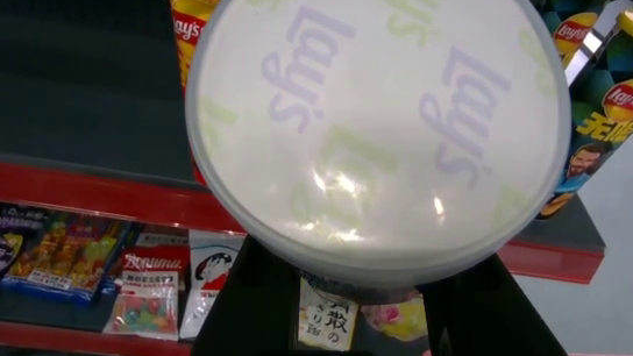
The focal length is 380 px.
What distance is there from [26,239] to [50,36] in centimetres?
41.6

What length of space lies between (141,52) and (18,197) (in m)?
0.272

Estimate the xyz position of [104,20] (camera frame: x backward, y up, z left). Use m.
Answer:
(-0.587, 0.236, 0.318)

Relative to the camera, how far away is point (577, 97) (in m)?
0.351

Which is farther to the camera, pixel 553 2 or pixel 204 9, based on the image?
pixel 553 2

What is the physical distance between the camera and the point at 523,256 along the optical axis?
411 mm

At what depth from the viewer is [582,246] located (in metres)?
0.412

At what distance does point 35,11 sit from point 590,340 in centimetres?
185.2

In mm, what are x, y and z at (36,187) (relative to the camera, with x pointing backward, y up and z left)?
(-378, -10, 271)

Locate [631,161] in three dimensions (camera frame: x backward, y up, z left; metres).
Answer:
(-2.071, 0.092, -1.722)

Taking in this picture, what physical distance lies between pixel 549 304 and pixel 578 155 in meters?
1.387

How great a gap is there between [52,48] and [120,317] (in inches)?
17.84

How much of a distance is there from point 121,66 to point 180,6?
31.4cm

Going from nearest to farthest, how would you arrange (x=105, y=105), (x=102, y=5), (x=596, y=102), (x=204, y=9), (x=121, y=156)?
(x=204, y=9), (x=596, y=102), (x=121, y=156), (x=105, y=105), (x=102, y=5)

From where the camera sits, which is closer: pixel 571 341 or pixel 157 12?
pixel 157 12

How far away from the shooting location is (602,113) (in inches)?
13.17

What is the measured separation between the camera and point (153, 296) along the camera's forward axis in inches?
27.81

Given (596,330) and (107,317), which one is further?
(596,330)

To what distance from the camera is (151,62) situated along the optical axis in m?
0.548

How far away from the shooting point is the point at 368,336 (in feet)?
2.422

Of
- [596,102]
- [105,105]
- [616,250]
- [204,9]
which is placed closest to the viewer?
[204,9]

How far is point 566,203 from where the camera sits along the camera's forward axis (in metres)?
0.450

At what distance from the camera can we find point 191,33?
0.915 feet
